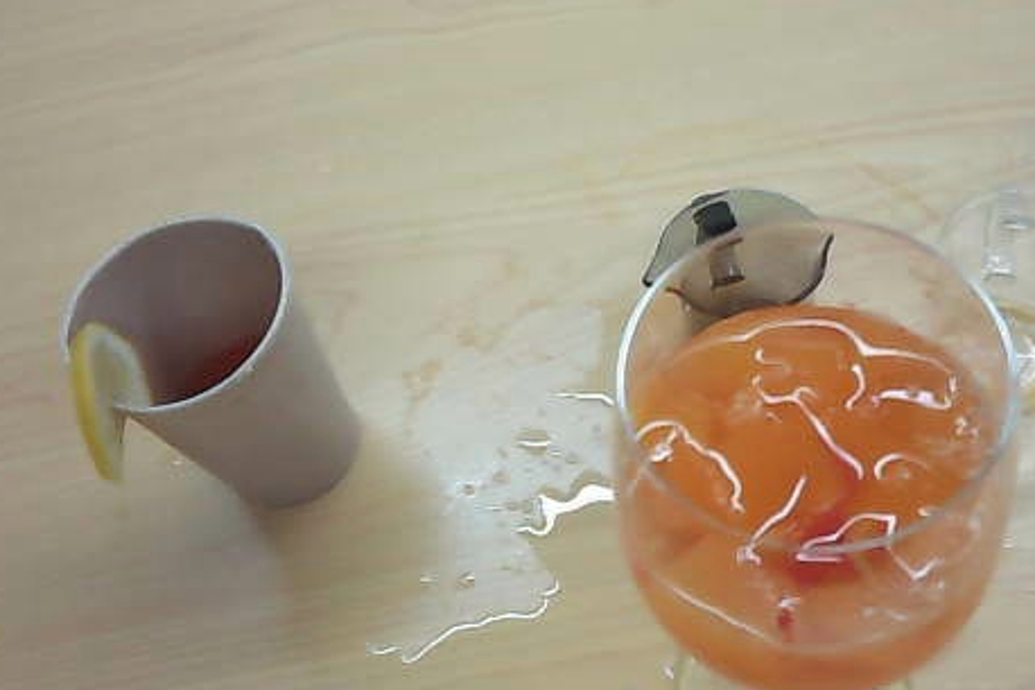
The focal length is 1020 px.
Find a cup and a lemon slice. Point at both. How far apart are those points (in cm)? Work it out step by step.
Cup: pixel (195, 292), depth ≈ 36.7 cm
Lemon slice: pixel (109, 378), depth ≈ 30.6 cm
Gap in the image plane ≈ 3.3 cm
Depth gap = 36.7 - 30.6 = 6.1 cm
Straight-line distance = √(gap in the image plane² + depth gap²) = √(3.3² + 6.1²) = 6.9 cm
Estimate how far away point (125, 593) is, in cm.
38.4
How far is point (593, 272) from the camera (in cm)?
43.7
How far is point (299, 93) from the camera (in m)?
0.515
